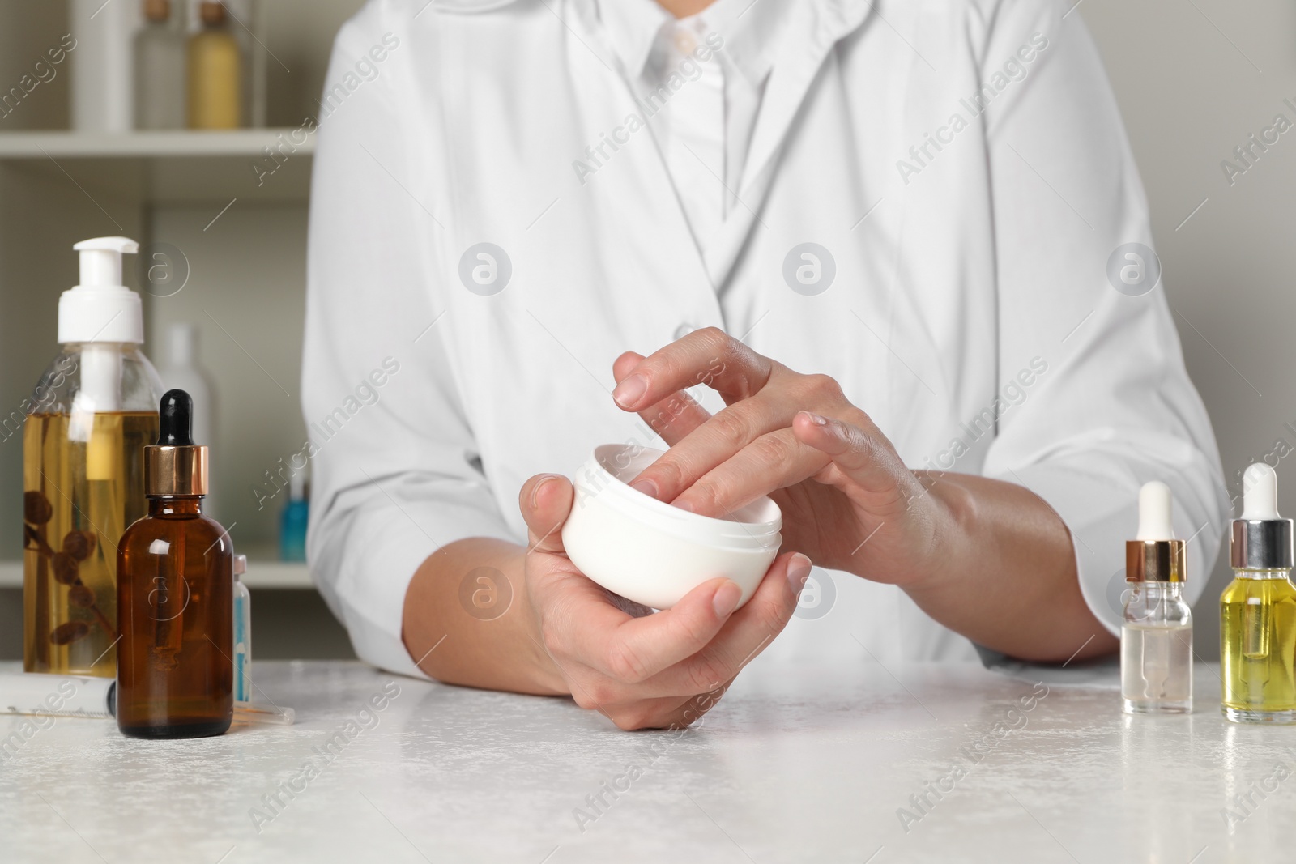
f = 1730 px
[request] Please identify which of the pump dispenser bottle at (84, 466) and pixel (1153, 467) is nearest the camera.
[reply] pump dispenser bottle at (84, 466)
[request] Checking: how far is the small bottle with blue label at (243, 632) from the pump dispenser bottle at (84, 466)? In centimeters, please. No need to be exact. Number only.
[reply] 9
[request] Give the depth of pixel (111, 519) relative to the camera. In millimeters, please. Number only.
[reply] 661
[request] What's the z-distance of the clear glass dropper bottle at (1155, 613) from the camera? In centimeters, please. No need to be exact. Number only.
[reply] 66
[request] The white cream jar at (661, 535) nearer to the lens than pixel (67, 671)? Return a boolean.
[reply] True
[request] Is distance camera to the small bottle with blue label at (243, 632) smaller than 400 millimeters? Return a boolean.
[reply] False
